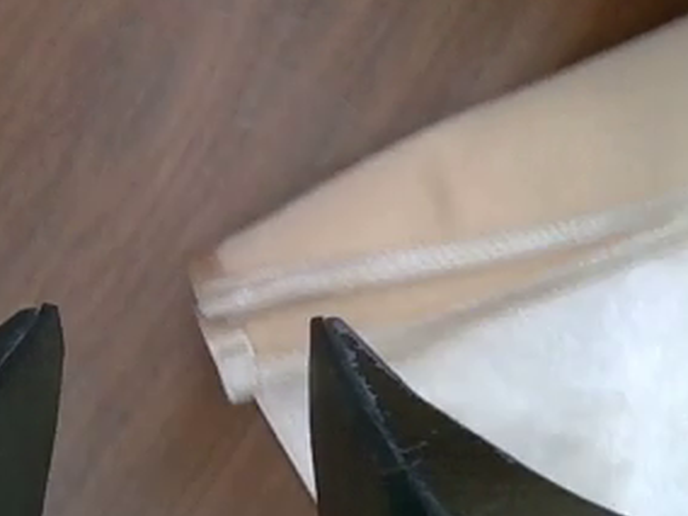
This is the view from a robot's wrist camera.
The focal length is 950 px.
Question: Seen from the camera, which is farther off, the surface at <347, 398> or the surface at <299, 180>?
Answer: The surface at <299, 180>

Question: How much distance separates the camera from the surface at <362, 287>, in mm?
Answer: 250mm

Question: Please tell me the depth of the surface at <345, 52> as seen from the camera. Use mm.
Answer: 259mm

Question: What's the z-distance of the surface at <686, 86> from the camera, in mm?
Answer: 259mm

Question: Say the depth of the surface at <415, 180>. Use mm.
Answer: 251mm

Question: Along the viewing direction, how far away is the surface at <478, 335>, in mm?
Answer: 260mm

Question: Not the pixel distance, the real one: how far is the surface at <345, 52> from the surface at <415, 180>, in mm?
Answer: 41mm

